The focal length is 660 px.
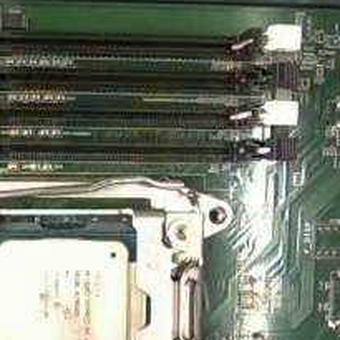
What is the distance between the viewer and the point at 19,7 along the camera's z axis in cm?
19.7

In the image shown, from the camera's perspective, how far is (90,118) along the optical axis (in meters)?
0.199

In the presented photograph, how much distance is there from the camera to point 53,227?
0.193 metres

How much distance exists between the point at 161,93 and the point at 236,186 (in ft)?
0.121

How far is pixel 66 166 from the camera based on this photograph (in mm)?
197

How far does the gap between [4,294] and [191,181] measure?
6.7 centimetres

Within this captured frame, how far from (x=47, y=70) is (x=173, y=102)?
0.128 feet

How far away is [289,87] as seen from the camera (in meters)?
0.198

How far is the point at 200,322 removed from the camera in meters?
0.202

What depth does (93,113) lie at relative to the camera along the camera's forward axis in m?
0.199

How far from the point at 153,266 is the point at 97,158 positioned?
0.120ft

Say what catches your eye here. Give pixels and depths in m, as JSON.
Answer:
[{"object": "cpu", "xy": [63, 310], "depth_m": 0.189}]

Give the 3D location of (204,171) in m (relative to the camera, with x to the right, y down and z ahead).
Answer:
(0.010, 0.001, 0.209)

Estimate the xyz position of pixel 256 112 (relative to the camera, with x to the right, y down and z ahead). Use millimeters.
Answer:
(24, -16, 200)

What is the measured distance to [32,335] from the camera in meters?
0.187
